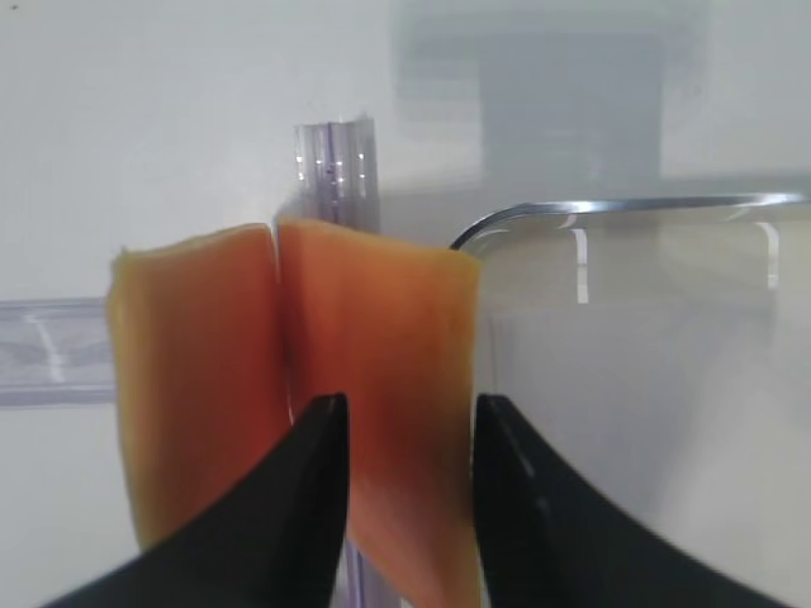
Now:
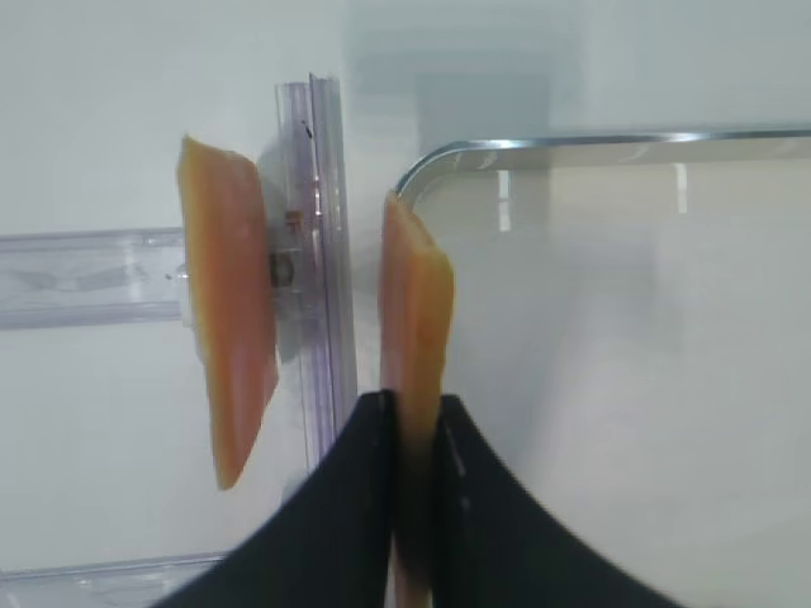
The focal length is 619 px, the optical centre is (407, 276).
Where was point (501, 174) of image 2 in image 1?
[578, 234]
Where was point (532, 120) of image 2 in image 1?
[627, 166]
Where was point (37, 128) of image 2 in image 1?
[20, 178]
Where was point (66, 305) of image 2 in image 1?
[59, 380]
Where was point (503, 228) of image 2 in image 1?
[581, 299]
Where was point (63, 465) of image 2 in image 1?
[62, 554]
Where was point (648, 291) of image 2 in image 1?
[776, 386]
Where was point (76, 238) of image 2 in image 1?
[68, 305]
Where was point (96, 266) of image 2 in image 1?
[91, 337]
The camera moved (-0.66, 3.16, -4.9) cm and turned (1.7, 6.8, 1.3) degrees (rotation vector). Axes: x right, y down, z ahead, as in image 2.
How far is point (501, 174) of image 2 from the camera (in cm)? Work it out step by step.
In image 1: (578, 234)
Lens distortion: small
Corrected for the turn = (578, 234) rotated by (-1.7, -6.8, -1.3) degrees = (500, 250)
Shift in y = 250 - 174 = 76 px
Pixels from centre = 250 - 276 = -26 px
Depth = (focal length · move down - pixels from centre · move ahead) / shift = (619 · 3.16 - (-26) · (-4.9)) / 76 = (1956.04 - 127.4) / 76 = 1828.64 / 76 = 24.1 cm
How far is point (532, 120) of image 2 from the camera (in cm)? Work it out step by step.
In image 1: (627, 166)
Lens distortion: small
Corrected for the turn = (627, 166) rotated by (-1.7, -6.8, -1.3) degrees = (544, 184)
Shift in y = 184 - 120 = 64 px
Pixels from centre = 184 - 276 = -92 px
Depth = (focal length · move down - pixels from centre · move ahead) / shift = (619 · 3.16 - (-92) · (-4.9)) / 64 = (1956.04 - 450.8) / 64 = 1505.24 / 64 = 23.5 cm
